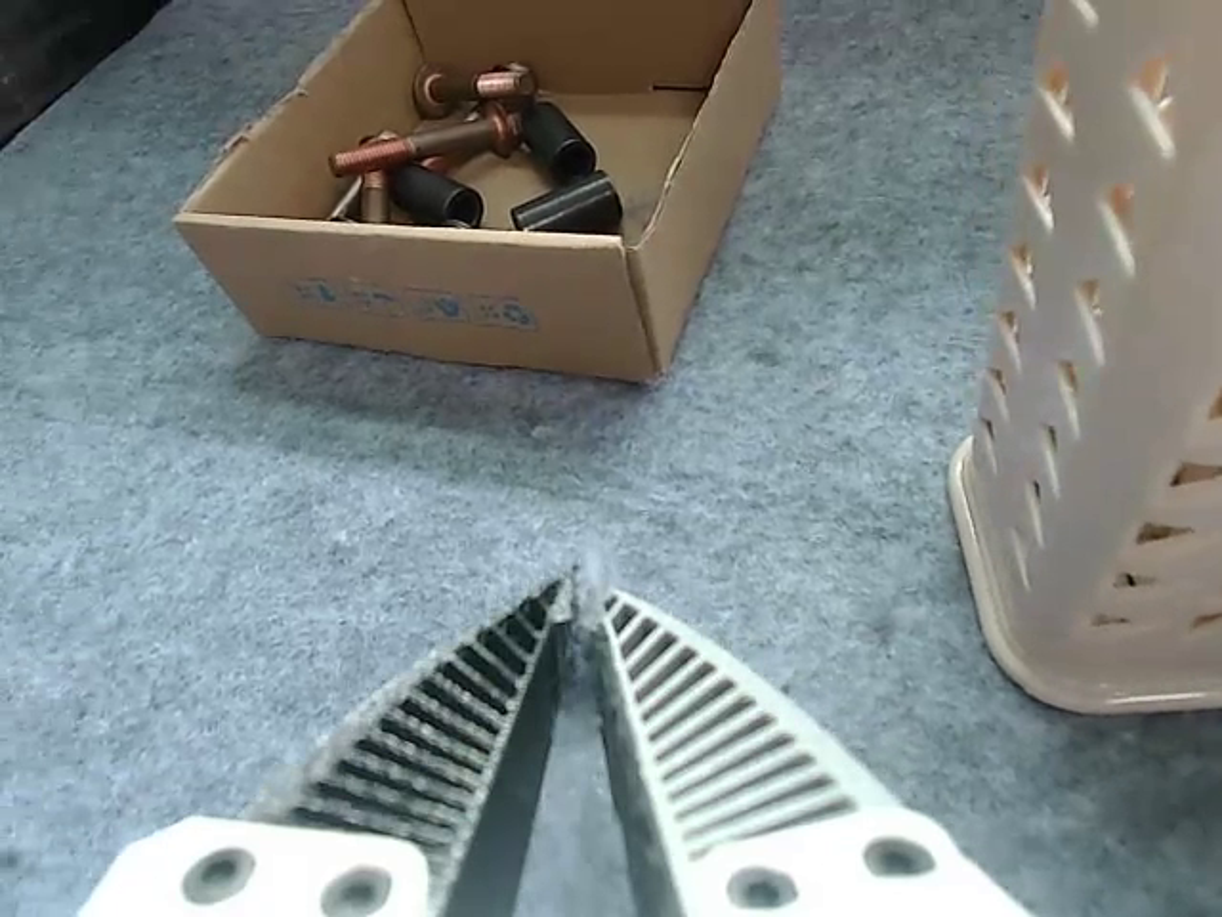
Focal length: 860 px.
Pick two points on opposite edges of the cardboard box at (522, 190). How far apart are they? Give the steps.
Actual size ≈ 17.1 cm
Opposite edges: (197, 190), (739, 190)
Apparent size = 739 − 197 = 542 px
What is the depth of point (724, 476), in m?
0.23
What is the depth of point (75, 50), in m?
0.48
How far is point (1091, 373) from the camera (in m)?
0.12
